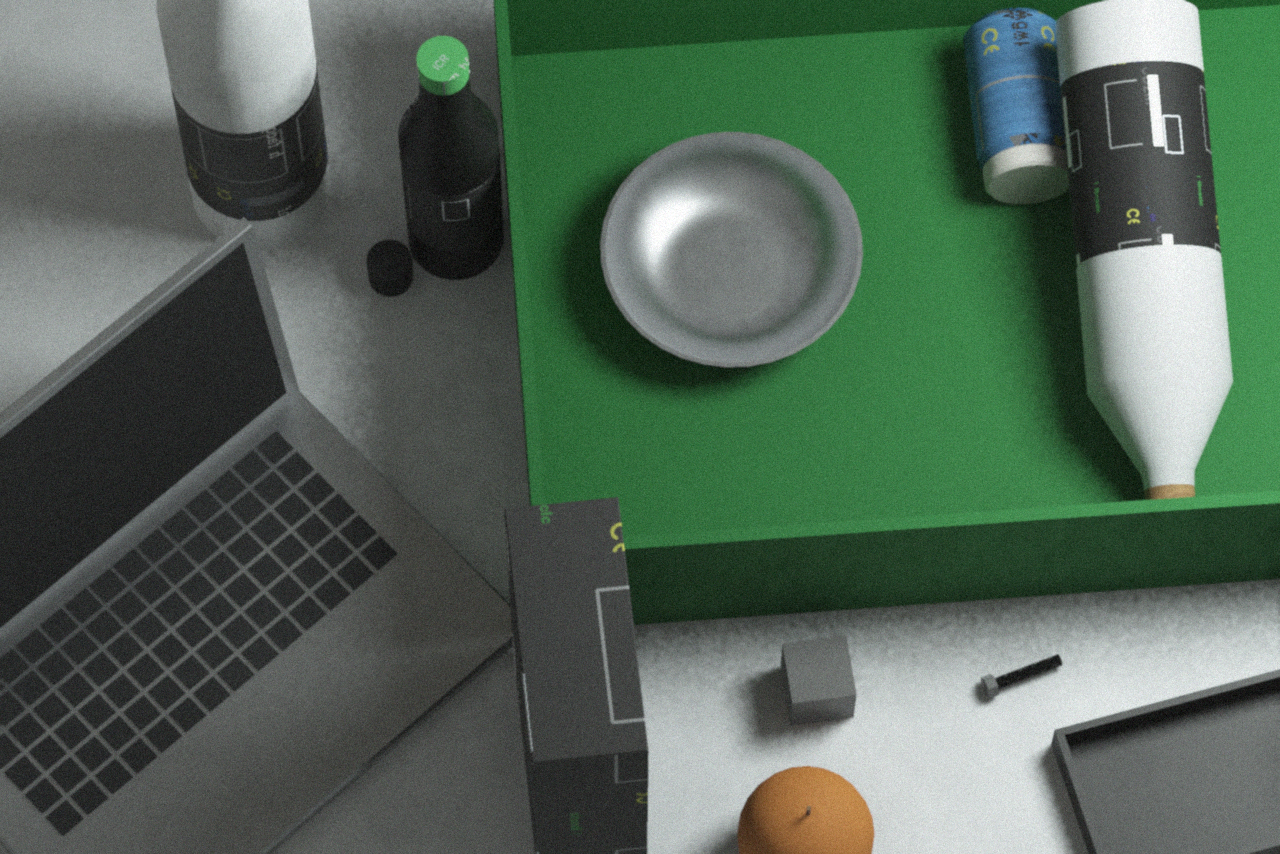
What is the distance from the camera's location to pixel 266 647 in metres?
2.697

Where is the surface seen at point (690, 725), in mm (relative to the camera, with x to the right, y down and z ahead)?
(30, 178, 2691)

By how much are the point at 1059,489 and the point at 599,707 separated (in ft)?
1.368

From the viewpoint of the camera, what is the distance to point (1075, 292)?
9.206ft

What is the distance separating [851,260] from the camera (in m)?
2.783

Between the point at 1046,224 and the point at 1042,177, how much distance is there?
4.2cm

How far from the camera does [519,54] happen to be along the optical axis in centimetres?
287.2

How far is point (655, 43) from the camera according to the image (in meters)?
2.872

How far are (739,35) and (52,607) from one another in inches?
22.50

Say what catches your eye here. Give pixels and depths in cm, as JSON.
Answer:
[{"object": "jar", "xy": [1017, 105], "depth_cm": 279.1}, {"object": "bolt", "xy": [1018, 675], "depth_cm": 269.6}]

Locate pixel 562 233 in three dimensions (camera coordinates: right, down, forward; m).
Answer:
(-0.048, -0.121, 2.822)

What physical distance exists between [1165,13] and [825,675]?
1.493 ft

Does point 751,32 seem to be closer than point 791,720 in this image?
No

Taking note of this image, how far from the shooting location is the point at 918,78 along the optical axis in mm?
2867

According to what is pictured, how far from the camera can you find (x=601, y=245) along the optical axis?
277.9cm

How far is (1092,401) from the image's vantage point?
2.737 meters
